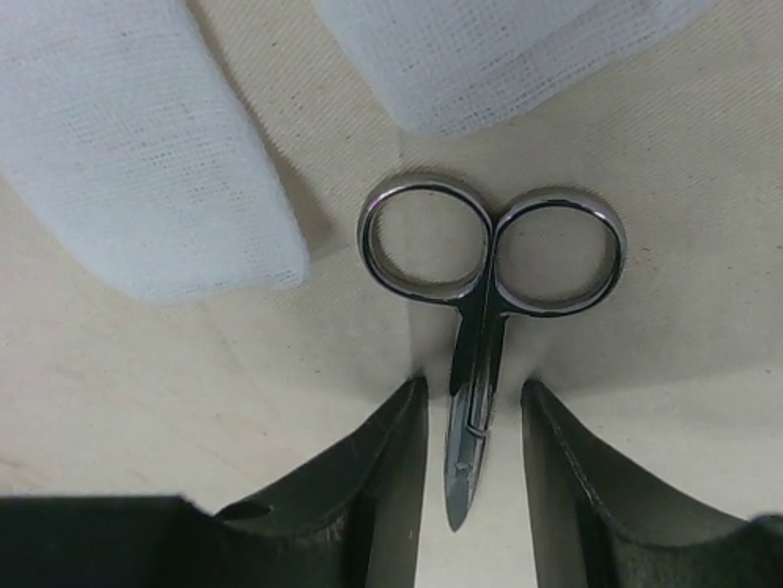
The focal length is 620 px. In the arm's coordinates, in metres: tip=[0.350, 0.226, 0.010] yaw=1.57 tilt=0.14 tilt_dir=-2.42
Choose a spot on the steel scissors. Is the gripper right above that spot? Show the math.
Steel scissors: pixel (483, 297)
Spot straight below the gripper: (473, 397)
Gap right in the image ≈ 0.003 m
Gap up in the image ≈ 0.037 m
Image right, in the arm's axes = (cos(yaw), sin(yaw)) = (cos(1.57), sin(1.57)) = (0.001, 1.000)
Image up, in the arm's axes = (-sin(yaw), cos(yaw)) = (-1.000, 0.001)
Move = gap right × image right + gap up × image up = 0.003 × (0.001, 1.000) + 0.037 × (-1.000, 0.001) = (-0.037, 0.003) m
Goal = tip + move = (0.350, 0.226) + (-0.037, 0.003) = (0.313, 0.229) m
Distance to move = √((-0.037)² + 0.003²) = 0.037 m
Lined up (within 0.02 m)? 0.037 ≥ 0.02, so no
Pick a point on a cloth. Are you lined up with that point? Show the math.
Cloth: pixel (101, 107)
Spot straight below the gripper: (473, 397)
Gap right in the image ≈ -0.058 m
Gap up in the image ≈ 0.074 m
Image right, in the arm's axes = (cos(yaw), sin(yaw)) = (cos(1.57), sin(1.57)) = (0.001, 1.000)
Image up, in the arm's axes = (-sin(yaw), cos(yaw)) = (-1.000, 0.001)
Move = gap right × image right + gap up × image up = -0.058 × (0.001, 1.000) + 0.074 × (-1.000, 0.001) = (-0.074, -0.058) m
Goal = tip + move = (0.350, 0.226) + (-0.074, -0.058) = (0.276, 0.168) m
Distance to move = √((-0.074)² + (-0.058)²) = 0.094 m
Lined up (within 0.02 m)? 0.094 ≥ 0.02, so no
